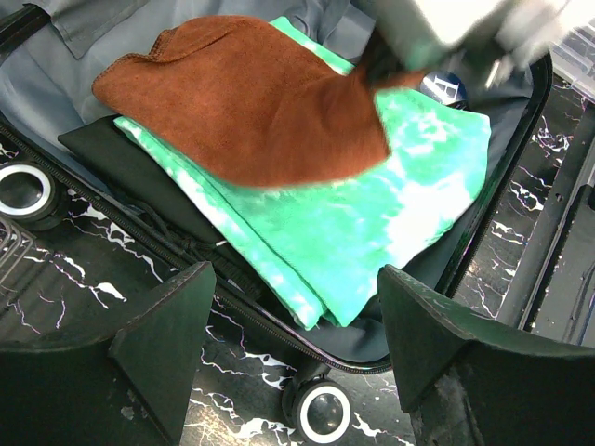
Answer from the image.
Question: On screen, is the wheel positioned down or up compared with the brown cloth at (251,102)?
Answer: down

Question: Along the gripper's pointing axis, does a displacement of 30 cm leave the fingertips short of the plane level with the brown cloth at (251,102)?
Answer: nope

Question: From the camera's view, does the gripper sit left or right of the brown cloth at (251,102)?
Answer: right

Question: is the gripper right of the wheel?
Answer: nope

